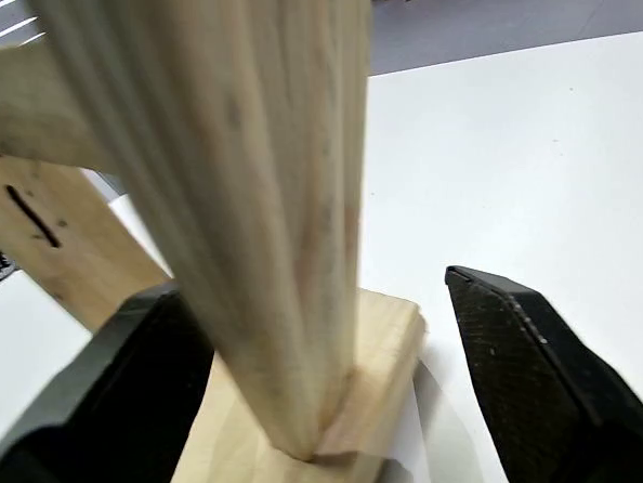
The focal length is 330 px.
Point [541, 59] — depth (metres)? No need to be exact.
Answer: Approximately 0.32 m
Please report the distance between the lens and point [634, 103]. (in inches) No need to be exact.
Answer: Approximately 9 in
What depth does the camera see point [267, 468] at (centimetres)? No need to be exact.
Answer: Approximately 11 cm
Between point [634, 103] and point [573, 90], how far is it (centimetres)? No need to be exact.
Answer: Approximately 5 cm
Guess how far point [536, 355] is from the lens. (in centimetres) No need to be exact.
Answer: Approximately 6 cm
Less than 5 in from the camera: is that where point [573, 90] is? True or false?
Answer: False
